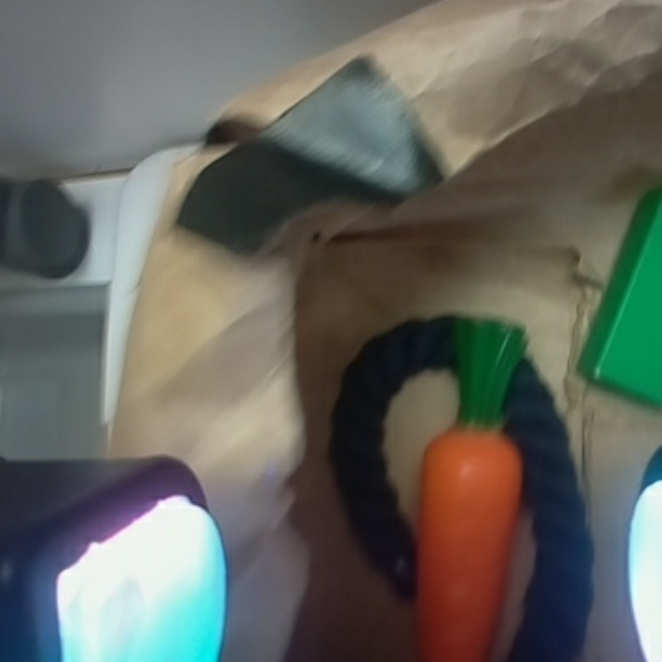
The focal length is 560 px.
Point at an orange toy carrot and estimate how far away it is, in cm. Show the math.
Position in the image: (472, 469)
Edge pixels: (421, 506), (517, 512)
Size in pixels = √((517 - 421)² + (512 - 506)²) = 96 px
True size ≈ 2.6 cm
Distance = focal length × true size / size in pixels = 560 × 2.6 / 96 = 15.2 cm
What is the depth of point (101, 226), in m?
0.24
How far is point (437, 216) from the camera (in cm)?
18.7
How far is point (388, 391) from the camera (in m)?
0.18
